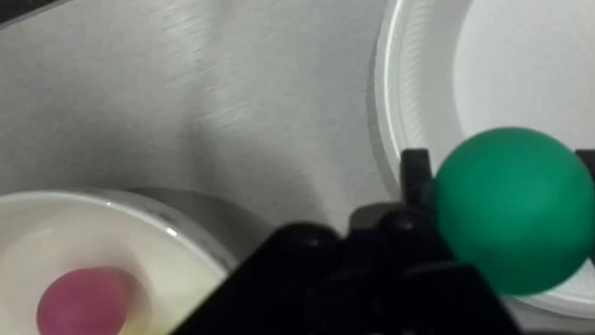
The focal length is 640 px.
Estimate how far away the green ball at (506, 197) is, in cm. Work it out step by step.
Actual size ≈ 3.9 cm
Opposite edges: (456, 147), (577, 268)
Apparent size = sqrt((577 - 456)^2 + (268 - 147)^2) = 171 px
Distance from the camera = focal length * actual size / apparent size = 640 * 3.9 / 171 = 14.6 cm
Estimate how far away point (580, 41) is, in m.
0.303
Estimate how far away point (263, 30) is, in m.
0.314
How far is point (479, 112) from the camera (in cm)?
31.1
